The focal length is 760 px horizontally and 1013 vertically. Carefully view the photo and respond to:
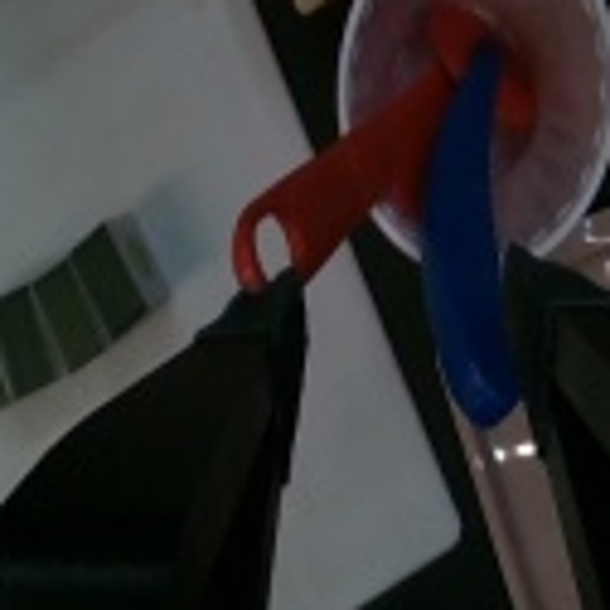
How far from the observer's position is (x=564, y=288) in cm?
11.9

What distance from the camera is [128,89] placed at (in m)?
0.38

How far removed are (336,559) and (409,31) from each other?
0.20 m

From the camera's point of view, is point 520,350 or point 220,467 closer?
point 220,467

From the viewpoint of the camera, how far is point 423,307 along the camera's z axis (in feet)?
1.21

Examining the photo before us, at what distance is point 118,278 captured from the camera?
1.145 feet

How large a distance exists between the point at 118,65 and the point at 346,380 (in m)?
0.16

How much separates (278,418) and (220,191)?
258 mm

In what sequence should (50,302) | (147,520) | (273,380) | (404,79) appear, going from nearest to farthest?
(147,520), (273,380), (404,79), (50,302)

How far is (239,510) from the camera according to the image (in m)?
0.11

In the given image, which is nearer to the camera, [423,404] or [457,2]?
[457,2]

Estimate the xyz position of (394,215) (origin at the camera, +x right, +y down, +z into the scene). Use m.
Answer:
(0.030, -0.023, 0.253)

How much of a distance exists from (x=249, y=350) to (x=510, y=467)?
0.936 ft

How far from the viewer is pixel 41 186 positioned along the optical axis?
38.6 centimetres

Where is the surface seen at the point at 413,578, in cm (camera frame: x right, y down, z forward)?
(5.4, 10.1, 38.2)

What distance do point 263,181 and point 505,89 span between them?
128 millimetres

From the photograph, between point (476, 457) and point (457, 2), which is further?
point (476, 457)

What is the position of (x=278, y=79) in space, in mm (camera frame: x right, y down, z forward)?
(-13, -82, 365)

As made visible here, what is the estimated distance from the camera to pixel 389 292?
14.55 inches

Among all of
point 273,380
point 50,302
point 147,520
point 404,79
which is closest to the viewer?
point 147,520

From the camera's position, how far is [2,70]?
15.05 inches

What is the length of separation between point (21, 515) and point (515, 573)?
329mm

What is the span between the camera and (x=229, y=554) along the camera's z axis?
111 mm
